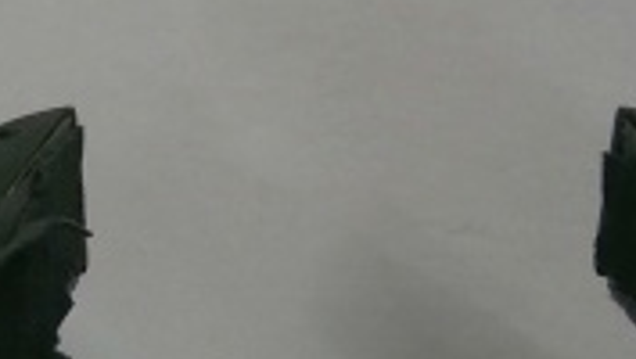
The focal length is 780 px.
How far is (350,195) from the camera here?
0.157 m

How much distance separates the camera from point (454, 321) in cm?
14.6

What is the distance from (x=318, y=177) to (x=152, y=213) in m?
0.034

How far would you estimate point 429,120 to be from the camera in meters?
0.163

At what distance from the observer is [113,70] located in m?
0.172

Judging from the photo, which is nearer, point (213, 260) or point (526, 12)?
point (213, 260)

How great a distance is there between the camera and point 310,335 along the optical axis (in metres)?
0.146

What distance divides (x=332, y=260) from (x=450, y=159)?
1.25 inches

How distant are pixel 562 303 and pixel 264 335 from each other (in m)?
0.055

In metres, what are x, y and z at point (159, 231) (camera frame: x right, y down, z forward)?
(-0.032, 0.010, 0.156)

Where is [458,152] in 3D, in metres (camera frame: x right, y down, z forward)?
(0.028, -0.006, 0.160)

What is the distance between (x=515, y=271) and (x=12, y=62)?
118mm

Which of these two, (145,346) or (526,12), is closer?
(145,346)

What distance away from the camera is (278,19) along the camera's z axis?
175 mm

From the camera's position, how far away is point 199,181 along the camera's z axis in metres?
0.160

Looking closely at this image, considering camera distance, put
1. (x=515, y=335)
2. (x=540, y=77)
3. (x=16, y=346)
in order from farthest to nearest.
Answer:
(x=540, y=77), (x=515, y=335), (x=16, y=346)

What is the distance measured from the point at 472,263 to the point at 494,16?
5.8 centimetres

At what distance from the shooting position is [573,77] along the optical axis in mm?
166

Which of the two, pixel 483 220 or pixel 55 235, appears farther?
pixel 483 220

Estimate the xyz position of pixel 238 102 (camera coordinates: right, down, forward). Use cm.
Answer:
(-1.7, -1.7, 16.7)

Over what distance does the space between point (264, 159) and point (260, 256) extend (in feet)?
0.068

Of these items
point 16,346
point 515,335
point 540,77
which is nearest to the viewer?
point 16,346

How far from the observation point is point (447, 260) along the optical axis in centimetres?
15.1
